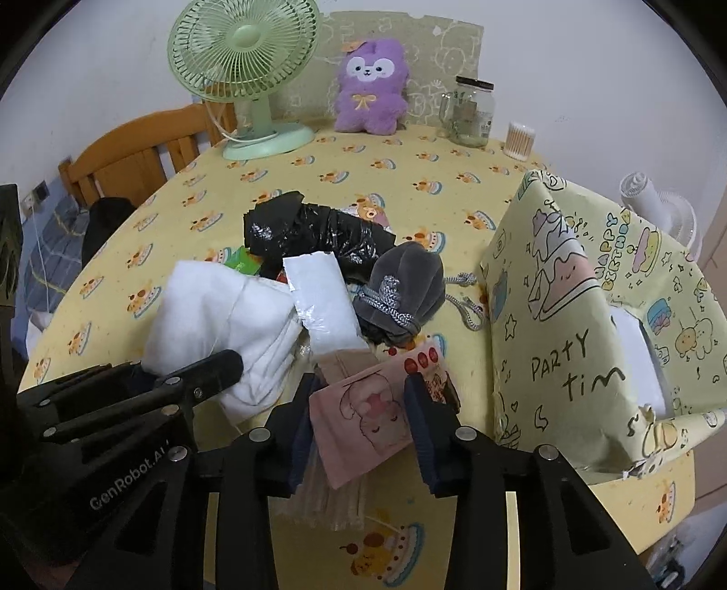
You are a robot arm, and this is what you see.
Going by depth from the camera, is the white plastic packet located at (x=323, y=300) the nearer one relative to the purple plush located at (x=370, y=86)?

Yes

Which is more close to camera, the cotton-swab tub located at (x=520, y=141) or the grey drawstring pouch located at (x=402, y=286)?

The grey drawstring pouch

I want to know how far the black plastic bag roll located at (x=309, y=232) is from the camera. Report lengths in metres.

Approximately 0.163 m

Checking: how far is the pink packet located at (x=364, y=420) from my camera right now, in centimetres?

Approximately 10.7 cm

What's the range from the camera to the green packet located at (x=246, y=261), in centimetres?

Approximately 17.9 cm

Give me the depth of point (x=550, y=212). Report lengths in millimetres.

Approximately 100 mm

